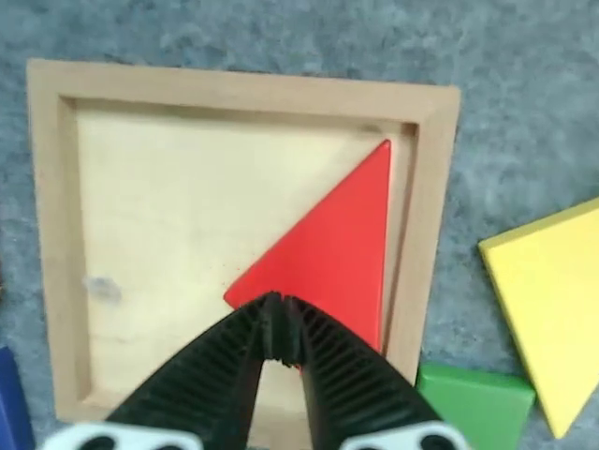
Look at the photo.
Question: What is the direct line distance between the tray wall @ x=426, y=235 and the point at x=459, y=306, in millimeters?
Answer: 30 mm

Question: How far does the yellow triangle @ x=552, y=300 sit from the point at x=94, y=47, in millimeters?
Answer: 154 mm

Question: Q: distance between the red triangle @ x=342, y=254 and the point at x=4, y=69, in millimeters?
Answer: 120 mm

